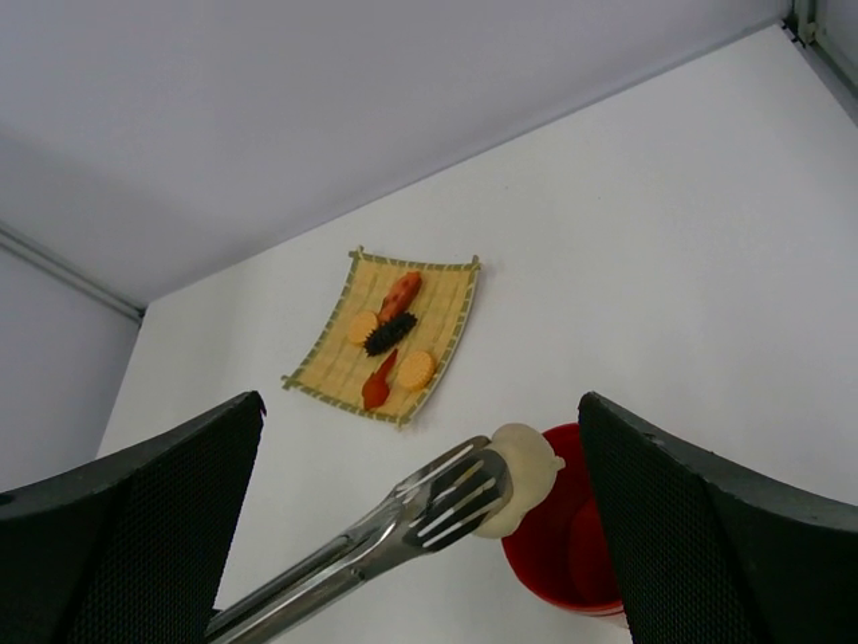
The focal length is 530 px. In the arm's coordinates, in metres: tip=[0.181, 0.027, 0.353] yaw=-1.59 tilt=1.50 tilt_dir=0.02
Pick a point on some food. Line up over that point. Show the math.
Food: pixel (534, 466)
Spot straight below the gripper: (642, 584)
Gap right in the image ≈ -0.004 m
Gap up in the image ≈ 0.020 m
Image right, in the arm's axes = (cos(yaw), sin(yaw)) = (cos(-1.59), sin(-1.59)) = (-0.019, -1.000)
Image up, in the arm's axes = (-sin(yaw), cos(yaw)) = (1.000, -0.019)
Move = gap right · image right + gap up · image up = -0.004 · (-0.019, -1.000) + 0.020 · (1.000, -0.019) = (0.020, 0.004) m
Goal = tip + move = (0.181, 0.027) + (0.020, 0.004) = (0.201, 0.031) m
Distance to move = √(0.020² + 0.004²) = 0.02040 m
Lined up already (within 0.02 m)? 0.02040 ≥ 0.02, so no
